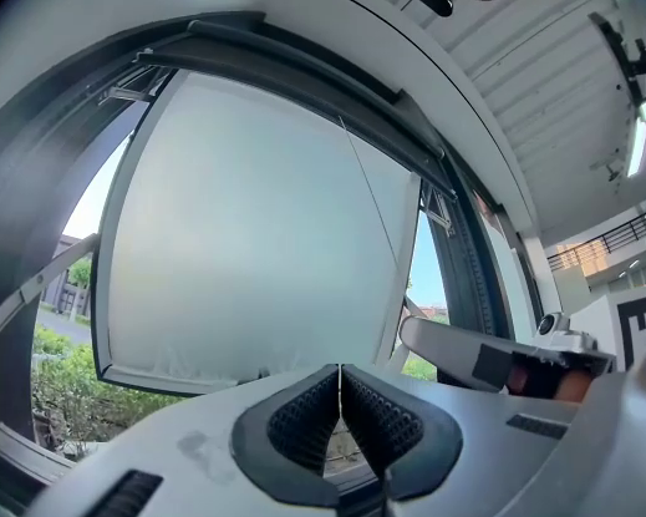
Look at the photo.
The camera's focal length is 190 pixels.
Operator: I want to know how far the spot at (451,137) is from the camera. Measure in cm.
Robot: about 108.5 centimetres
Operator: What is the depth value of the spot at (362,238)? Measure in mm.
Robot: about 531 millimetres
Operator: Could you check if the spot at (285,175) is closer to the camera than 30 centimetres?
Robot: no
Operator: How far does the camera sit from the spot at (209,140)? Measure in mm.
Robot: about 358 millimetres
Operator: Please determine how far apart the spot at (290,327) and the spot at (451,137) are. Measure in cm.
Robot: about 159.8 centimetres
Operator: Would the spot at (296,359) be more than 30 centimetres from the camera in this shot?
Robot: yes
